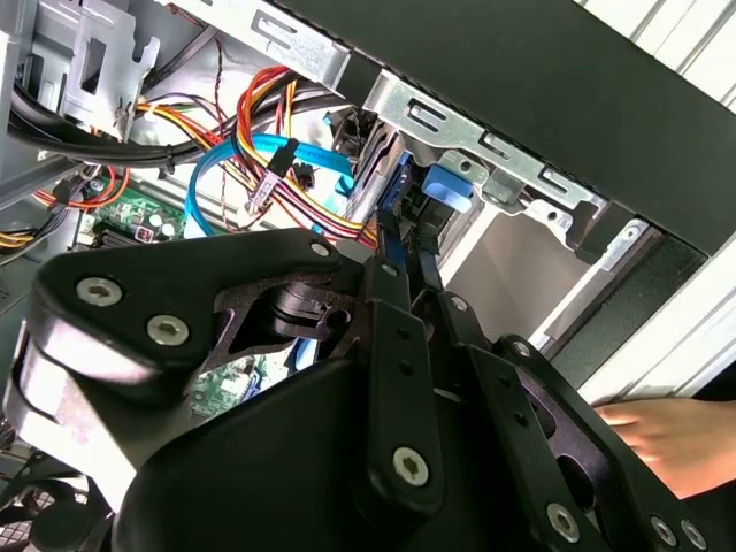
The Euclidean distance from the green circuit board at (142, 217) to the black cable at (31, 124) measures 123 millimetres.
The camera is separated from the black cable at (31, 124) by 192 millimetres.
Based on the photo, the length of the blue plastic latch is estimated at 17 millimetres.
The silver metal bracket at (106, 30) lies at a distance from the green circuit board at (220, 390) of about 277 millimetres.
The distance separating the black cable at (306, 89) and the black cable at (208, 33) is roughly 87 millimetres.
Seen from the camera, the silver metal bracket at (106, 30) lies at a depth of 219 millimetres.
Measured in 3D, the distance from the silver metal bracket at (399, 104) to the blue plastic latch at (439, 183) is 30 millimetres.
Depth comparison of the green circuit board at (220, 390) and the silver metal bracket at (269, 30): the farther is the green circuit board.
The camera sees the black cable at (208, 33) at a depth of 259 millimetres.
